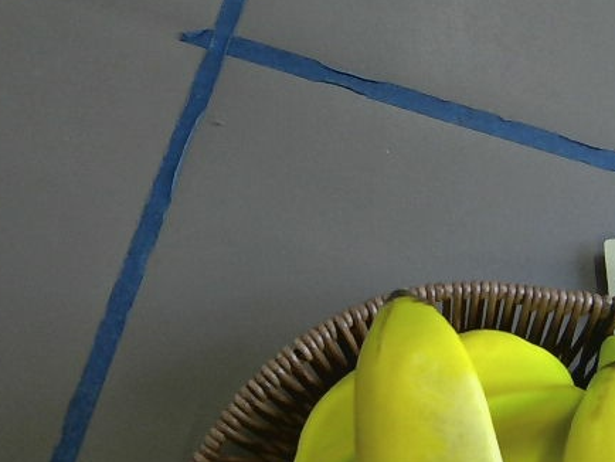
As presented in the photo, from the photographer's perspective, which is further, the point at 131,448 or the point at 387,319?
the point at 131,448

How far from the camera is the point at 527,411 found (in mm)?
200

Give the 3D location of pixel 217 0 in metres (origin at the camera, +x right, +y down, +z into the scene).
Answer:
(-0.041, -0.106, 0.307)

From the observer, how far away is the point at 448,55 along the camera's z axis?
0.303 meters

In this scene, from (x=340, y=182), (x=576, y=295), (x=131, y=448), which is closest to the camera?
(x=576, y=295)

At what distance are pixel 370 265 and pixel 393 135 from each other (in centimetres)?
6.1

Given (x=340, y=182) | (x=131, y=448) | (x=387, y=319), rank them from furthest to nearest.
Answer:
(x=340, y=182) → (x=131, y=448) → (x=387, y=319)

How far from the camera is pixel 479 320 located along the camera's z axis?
24.0 centimetres

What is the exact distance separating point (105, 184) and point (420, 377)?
0.585 ft

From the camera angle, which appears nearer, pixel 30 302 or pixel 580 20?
pixel 30 302

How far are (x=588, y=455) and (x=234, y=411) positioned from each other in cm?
11.4

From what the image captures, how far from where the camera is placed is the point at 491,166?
29.2 cm

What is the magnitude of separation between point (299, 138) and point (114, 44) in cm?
9.4

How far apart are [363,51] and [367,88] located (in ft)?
0.060

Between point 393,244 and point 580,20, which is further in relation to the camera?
point 580,20

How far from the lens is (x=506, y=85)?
0.985ft

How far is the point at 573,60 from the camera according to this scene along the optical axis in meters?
0.304

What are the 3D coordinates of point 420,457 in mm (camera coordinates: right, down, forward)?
(27, 54, 153)

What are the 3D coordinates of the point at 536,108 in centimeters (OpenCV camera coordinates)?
(10.5, -5.6, 29.8)

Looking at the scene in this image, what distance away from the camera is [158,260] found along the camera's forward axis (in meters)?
0.281

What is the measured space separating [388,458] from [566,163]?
18.8cm

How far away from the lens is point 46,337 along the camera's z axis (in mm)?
274

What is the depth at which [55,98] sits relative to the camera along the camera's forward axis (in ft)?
0.972
